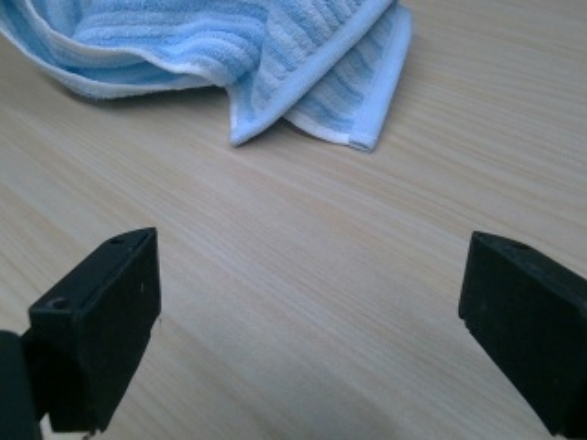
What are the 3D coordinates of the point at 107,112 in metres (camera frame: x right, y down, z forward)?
(-0.104, -0.060, 0.217)

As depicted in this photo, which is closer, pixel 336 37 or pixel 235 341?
pixel 235 341

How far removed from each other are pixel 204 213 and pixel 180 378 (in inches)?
2.83

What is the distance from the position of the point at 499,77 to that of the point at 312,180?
164 mm

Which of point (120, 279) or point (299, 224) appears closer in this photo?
point (120, 279)

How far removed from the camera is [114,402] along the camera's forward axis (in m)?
0.075

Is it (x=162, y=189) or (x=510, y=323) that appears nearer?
(x=510, y=323)

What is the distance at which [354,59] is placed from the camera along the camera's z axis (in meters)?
0.222

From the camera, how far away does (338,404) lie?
0.128m

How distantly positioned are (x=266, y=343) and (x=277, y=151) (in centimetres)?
10.2

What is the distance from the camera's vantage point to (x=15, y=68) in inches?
9.43

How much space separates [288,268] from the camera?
0.524 ft

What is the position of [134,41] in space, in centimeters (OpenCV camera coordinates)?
(-8.3, -9.4, 20.4)

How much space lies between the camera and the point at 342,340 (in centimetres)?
14.2

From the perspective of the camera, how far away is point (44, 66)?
0.657 feet

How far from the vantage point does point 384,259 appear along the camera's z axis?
0.544ft

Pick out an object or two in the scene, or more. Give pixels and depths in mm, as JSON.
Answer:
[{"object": "towel", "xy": [232, 46], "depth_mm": 200}]

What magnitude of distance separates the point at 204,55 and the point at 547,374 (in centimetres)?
18.7
